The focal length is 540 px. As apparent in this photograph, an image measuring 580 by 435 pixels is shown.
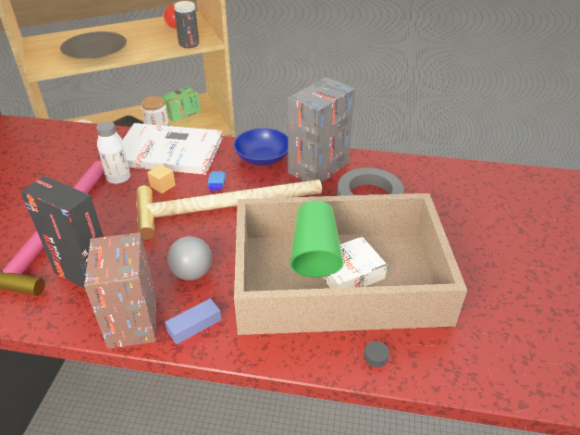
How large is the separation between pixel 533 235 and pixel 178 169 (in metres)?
0.63

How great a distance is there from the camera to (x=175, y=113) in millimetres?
1928

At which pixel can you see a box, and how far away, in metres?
[63,225], 0.707 metres

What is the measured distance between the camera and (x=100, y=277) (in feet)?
2.11

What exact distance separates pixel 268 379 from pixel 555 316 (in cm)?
41.3

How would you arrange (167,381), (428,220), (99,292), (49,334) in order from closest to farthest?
1. (99,292)
2. (49,334)
3. (428,220)
4. (167,381)

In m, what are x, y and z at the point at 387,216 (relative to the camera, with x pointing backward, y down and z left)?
(-0.858, -0.002, -0.154)

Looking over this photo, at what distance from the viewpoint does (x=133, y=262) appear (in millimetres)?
661

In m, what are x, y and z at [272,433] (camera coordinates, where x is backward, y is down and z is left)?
(-1.408, 0.564, 0.046)

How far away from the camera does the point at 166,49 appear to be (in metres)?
1.67

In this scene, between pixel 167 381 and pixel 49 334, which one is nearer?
pixel 49 334

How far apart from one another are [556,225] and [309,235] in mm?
449

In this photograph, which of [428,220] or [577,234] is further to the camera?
[577,234]

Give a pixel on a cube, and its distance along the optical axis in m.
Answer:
(161,179), 0.946 m

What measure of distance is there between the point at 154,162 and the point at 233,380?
476 millimetres

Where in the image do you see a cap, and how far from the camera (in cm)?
(376, 354), 69.6 cm

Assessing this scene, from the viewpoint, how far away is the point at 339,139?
966mm

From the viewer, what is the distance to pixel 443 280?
0.75m

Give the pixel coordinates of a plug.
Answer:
(216, 180)

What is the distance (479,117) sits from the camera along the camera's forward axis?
2.60m

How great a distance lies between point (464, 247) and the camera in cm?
86.2
